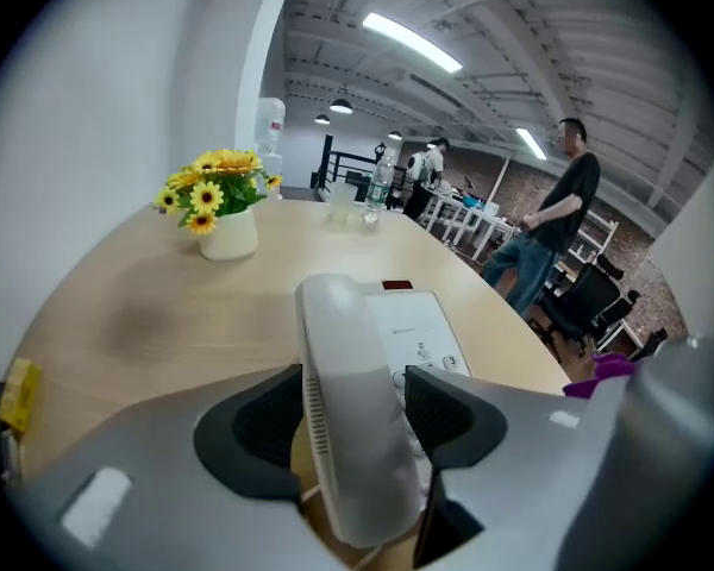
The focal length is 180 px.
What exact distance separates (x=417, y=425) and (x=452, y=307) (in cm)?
28.8

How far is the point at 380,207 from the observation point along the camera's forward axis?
55.5 cm

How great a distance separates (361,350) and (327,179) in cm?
400.6

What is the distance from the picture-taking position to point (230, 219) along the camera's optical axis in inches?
8.97

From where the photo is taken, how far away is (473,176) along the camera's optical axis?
12.706ft

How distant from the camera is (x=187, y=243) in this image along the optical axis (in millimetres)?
264

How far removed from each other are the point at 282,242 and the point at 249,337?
0.225 m

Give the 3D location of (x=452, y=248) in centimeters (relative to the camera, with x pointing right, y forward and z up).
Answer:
(172.2, 298.9, 66.8)

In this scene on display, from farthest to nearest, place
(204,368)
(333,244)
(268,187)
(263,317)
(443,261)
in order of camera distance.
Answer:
(443,261) → (333,244) → (268,187) → (263,317) → (204,368)

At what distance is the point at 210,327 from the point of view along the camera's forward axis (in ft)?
0.563

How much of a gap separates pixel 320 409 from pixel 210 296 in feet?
0.712

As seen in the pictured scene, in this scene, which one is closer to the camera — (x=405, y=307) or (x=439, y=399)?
(x=439, y=399)

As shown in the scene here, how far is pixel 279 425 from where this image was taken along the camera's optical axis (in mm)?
63

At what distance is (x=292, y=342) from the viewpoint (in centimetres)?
19.2

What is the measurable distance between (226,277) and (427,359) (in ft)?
0.933

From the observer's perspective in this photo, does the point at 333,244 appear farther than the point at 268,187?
Yes

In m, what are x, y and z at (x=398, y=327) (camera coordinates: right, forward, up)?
(0.038, 0.162, -0.039)

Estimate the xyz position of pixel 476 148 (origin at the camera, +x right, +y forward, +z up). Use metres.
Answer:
(3.247, 3.598, 3.668)

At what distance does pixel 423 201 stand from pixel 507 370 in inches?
118.39

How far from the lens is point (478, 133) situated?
3.279 metres

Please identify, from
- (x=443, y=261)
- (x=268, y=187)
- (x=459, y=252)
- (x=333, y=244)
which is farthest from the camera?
(x=459, y=252)

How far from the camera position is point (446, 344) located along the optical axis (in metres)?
0.168

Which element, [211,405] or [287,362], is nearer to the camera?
[211,405]
